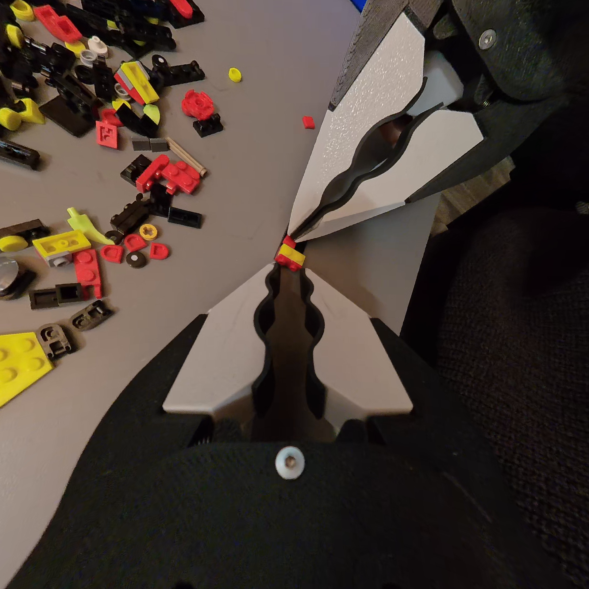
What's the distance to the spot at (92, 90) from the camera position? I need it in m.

0.124 m

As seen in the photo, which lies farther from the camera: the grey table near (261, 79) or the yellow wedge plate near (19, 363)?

the grey table

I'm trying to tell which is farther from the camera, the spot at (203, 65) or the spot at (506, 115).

the spot at (203, 65)

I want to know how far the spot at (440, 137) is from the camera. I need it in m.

0.115 m

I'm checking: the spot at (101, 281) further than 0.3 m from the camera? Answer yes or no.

no

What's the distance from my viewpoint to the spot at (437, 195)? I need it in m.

0.252 m

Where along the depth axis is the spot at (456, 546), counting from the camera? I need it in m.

0.040 m

